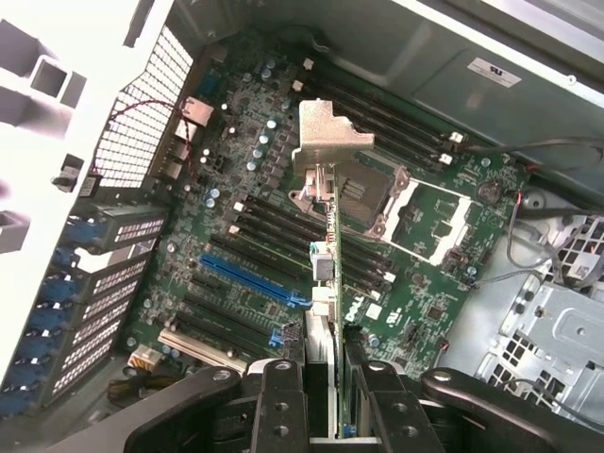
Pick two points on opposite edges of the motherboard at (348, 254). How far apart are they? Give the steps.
Actual size ≈ 29.1 cm
Edge pixels: (174, 181), (462, 303)
Size in pixels = √((462 − 174)² + (303 − 181)²) = 313 px
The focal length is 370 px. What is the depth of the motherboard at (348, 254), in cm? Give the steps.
Distance from the camera = focal length × actual size ÷ size in pixels = 370 × 29.1 ÷ 313 = 34.4 cm
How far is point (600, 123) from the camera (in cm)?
22.5
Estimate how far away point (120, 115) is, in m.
0.228
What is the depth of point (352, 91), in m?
0.331
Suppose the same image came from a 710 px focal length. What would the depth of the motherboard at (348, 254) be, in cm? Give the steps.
Distance from the camera = focal length × actual size ÷ size in pixels = 710 × 29.1 ÷ 313 = 66.0 cm
